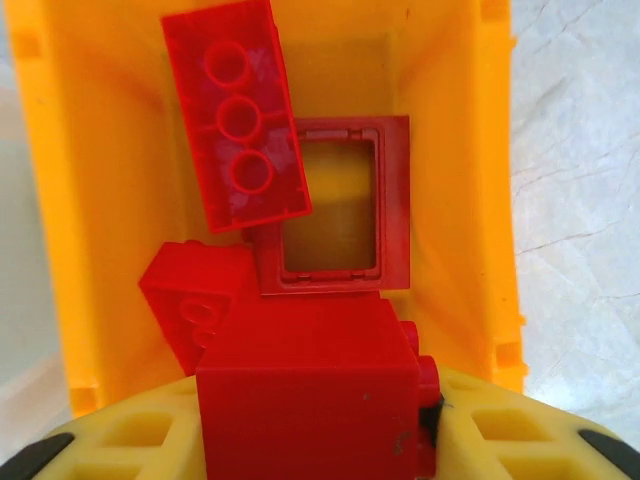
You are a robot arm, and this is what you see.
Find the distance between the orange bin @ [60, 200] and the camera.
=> 10 cm
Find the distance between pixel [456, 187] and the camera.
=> 11 cm
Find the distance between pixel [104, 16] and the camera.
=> 11 cm
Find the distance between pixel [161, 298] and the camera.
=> 12 cm
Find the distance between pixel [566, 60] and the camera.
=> 17 cm
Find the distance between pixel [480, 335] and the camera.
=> 11 cm
